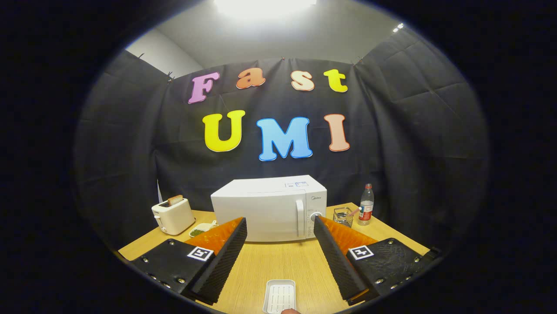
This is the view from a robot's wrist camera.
### Who's farther from the camera here, the wooden desk at (278, 261) or pixel (310, 82)?
Pixel (310, 82)

### Distance between pixel (332, 111) and the wooden desk at (278, 261) please
A rough figure will do.
1011mm

### Which is more close to camera, pixel (193, 241) or pixel (381, 153)?
Pixel (193, 241)

### how far away is pixel (332, 111) from the camera in this shot
A rough figure will do.
895mm

### Give the depth of pixel (263, 154) relative to the camera. A rough figure will do.
886mm

### If I'm looking through this camera, how far away is pixel (185, 149)? A rough figure will do.
826mm

### I want to know how far pixel (377, 208) is from the camera. A rough figure will do.
824mm

### Compute the norm of the vector from pixel (310, 82) to pixel (263, 154). A rough figure will do.
708mm

